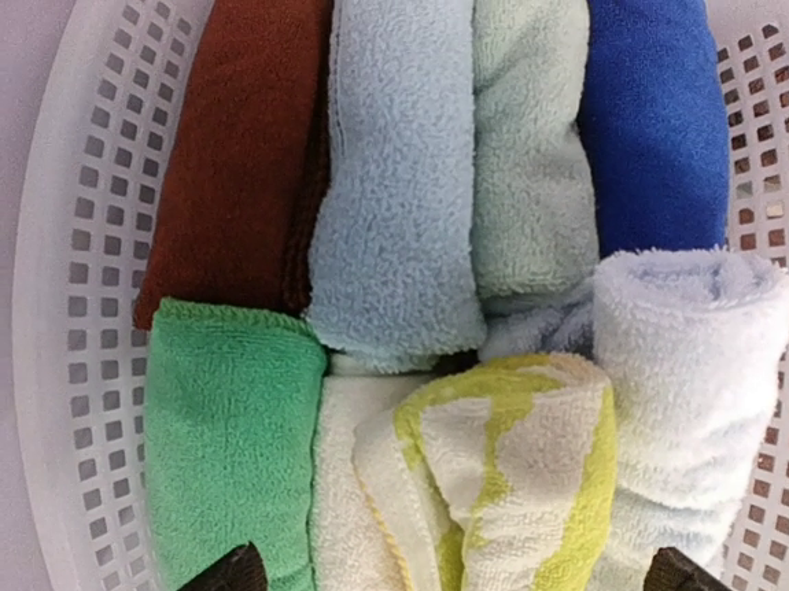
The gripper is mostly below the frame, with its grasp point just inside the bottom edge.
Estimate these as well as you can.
How far should the hand move laterally to line up with the towel at (233, 379)? Tell me briefly.

Should be 67 millimetres left.

Which direction and how far sideways to align the fingertips with the basket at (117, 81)? Answer in a sentence.

It comes to 116 millimetres left.

Ignoring left-right and up-down, how far ahead of the fingers along the tool axis is the towel at (233, 379)? Tell me briefly.

About 48 millimetres along the axis.

How far is the basket beyond where the jaws currently end, along the gripper axis? Tell me briefly.

75 millimetres from the fingertips.

